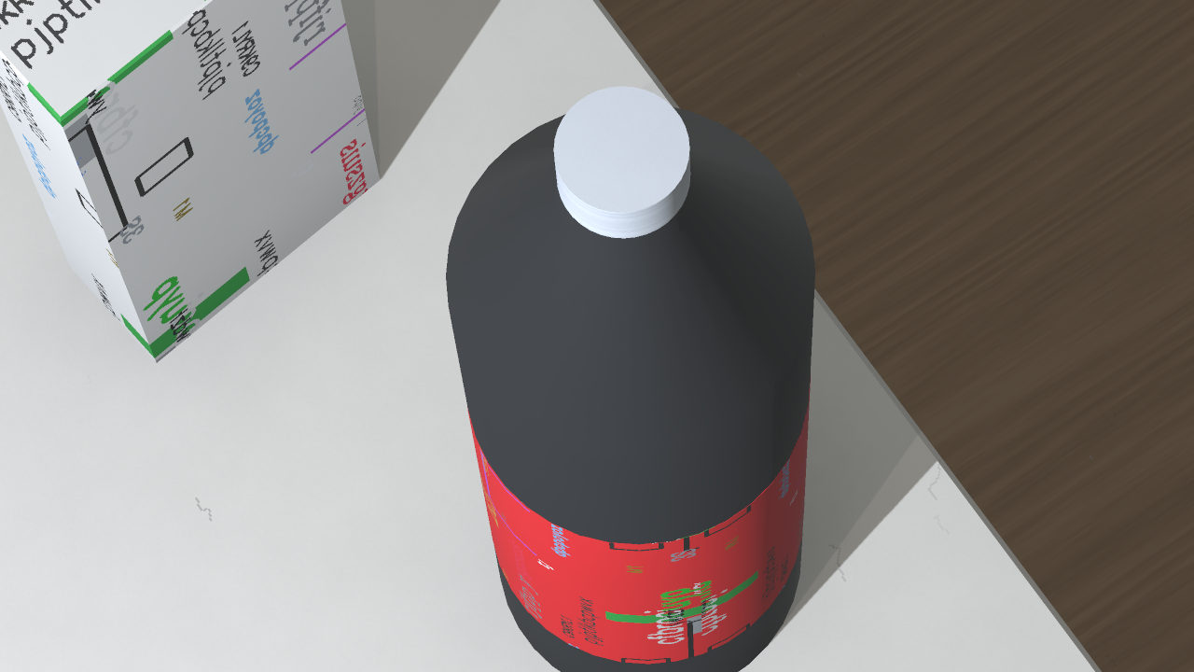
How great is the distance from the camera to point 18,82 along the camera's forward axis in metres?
1.078

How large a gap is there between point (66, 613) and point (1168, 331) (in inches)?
34.38

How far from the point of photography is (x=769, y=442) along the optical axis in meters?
1.027

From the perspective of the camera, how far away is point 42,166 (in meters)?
1.150

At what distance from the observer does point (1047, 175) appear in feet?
6.577

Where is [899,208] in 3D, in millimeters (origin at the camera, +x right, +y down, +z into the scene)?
(144, -61, 2001)

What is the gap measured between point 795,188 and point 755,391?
1.027 metres

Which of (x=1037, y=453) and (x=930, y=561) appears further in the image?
(x=1037, y=453)

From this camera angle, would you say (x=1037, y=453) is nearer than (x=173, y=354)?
No

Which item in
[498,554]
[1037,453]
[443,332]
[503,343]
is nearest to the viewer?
[503,343]

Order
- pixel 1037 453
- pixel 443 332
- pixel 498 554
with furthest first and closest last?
pixel 1037 453, pixel 443 332, pixel 498 554

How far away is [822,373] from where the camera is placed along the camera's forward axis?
1.234 m

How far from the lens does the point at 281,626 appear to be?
1213mm

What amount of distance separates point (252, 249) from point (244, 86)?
104 millimetres

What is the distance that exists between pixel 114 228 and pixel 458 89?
0.529 feet

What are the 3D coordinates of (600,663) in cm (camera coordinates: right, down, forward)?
(0.1, 9.1, 117.3)

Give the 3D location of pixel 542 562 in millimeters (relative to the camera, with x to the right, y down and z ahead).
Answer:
(-14, 59, 1102)

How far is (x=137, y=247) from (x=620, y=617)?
0.172m

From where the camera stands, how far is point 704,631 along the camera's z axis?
1.144 m

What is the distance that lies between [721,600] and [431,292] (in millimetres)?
170

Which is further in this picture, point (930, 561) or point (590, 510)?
point (930, 561)

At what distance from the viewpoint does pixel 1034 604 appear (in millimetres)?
1208

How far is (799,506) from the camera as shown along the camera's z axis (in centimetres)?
113.2
